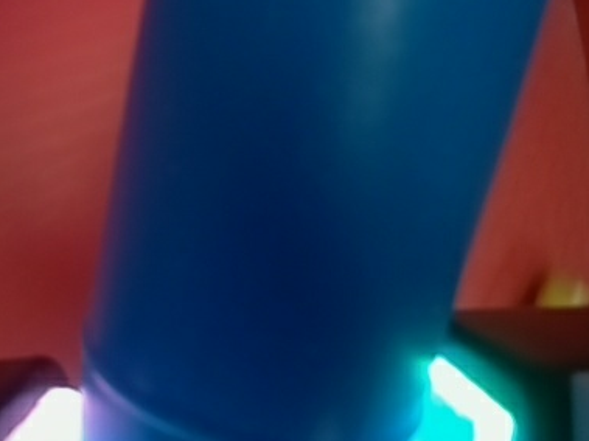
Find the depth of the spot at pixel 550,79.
I'd say 13.7 cm.
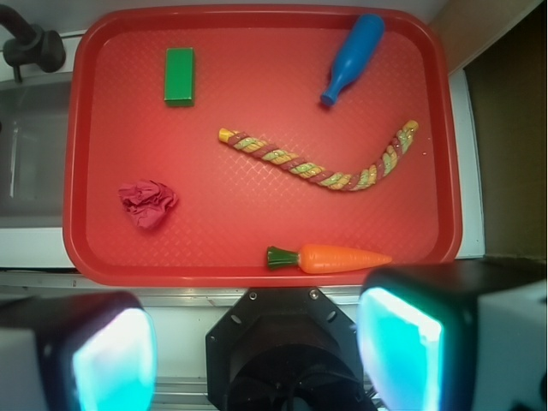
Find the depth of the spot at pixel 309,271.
I'd say 28.2 cm.
